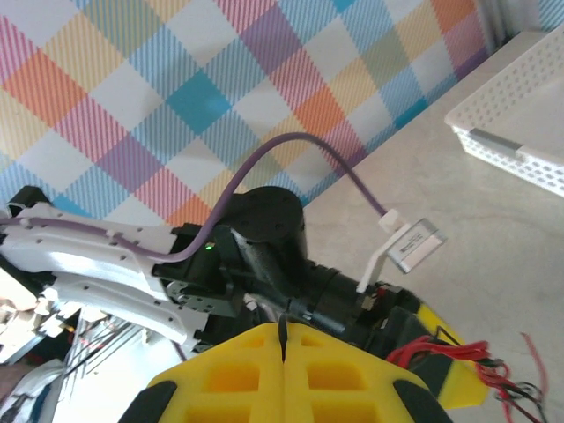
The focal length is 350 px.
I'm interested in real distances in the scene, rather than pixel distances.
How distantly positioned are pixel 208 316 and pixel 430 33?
2.297 ft

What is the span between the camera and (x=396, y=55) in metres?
0.711

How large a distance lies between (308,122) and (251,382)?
68.8 centimetres

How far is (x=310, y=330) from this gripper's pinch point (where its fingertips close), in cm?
1.1

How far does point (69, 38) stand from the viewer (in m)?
0.532

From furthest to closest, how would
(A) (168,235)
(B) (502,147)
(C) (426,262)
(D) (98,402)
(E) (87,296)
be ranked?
(D) (98,402) → (C) (426,262) → (B) (502,147) → (E) (87,296) → (A) (168,235)

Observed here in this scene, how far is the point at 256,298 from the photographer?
32.0 centimetres

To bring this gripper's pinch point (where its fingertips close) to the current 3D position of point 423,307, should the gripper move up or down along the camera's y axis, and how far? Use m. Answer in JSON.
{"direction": "down", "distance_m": 0.051}

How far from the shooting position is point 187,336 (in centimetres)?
43.7

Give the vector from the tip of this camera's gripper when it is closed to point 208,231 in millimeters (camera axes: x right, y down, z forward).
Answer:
(-56, -20, 180)

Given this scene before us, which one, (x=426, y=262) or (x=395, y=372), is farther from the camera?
(x=426, y=262)

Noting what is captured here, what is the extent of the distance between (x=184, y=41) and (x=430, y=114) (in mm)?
491

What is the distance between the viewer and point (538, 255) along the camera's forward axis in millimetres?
412

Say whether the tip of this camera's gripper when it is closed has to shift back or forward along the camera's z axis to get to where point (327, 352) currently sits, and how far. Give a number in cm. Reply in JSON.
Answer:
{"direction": "back", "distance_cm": 1.9}

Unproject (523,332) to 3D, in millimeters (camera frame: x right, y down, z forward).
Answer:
(267, 130, 371)

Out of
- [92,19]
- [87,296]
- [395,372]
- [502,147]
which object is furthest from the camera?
[92,19]

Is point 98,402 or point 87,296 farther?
point 98,402

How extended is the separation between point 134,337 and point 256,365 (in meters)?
0.850

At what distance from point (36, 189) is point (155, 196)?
1.008 ft

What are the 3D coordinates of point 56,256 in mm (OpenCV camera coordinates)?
(-222, 44, 344)

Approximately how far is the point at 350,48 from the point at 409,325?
59.7 cm

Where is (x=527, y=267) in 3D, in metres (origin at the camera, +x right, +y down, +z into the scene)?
(0.299, 0.066, 0.411)

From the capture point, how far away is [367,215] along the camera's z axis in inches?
24.45

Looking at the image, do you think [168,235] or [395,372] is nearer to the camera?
[395,372]

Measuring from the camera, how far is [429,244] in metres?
0.258

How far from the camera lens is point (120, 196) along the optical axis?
0.672 m

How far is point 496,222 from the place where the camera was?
0.469m
